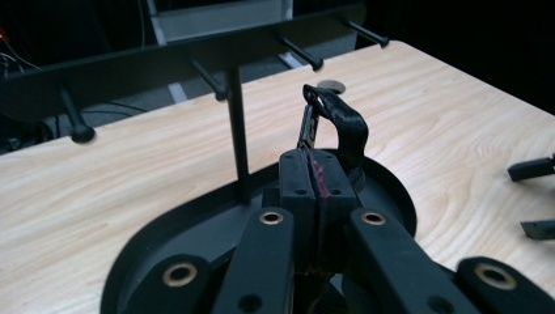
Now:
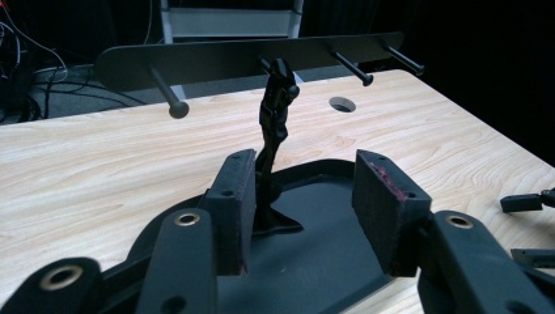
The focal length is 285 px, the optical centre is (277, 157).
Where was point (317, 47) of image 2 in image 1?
[259, 37]
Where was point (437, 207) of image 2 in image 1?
[439, 184]
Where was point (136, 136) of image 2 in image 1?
[119, 151]
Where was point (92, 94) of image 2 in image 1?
[98, 110]
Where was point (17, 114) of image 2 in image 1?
[31, 140]
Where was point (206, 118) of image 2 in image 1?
[188, 123]
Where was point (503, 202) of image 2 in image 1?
[510, 170]
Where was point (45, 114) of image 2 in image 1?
[57, 136]
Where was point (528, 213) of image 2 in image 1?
[541, 179]
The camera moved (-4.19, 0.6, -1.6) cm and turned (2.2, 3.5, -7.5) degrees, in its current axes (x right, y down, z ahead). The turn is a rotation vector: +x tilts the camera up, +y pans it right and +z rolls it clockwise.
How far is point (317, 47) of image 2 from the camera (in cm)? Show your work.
Same point in image 1: (259, 37)
Lens distortion: small
With the camera's turn undone = (259, 37) rotated by (-2.2, -3.5, 7.5) degrees = (257, 47)
Parallax in x = 257 - 317 = -60 px
Pixels from centre = 257 - 277 = -20 px
Depth = (focal length · move right - pixels from centre · move ahead) / parallax = (285 · (-4.19) - (-20) · (-1.6)) / (-60) = (-1194.15 - 32) / (-60) = -1226.15 / (-60) = 20.4 cm
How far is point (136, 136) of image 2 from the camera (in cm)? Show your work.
Same point in image 1: (119, 151)
Lens distortion: small
With the camera's turn undone = (119, 151) rotated by (-2.2, -3.5, 7.5) degrees = (97, 139)
Parallax in x = 97 - 136 = -39 px
Pixels from centre = 97 - 277 = -180 px
Depth = (focal length · move right - pixels from centre · move ahead) / parallax = (285 · (-4.19) - (-180) · (-1.6)) / (-39) = (-1194.15 - 288) / (-39) = -1482.15 / (-39) = 38.0 cm
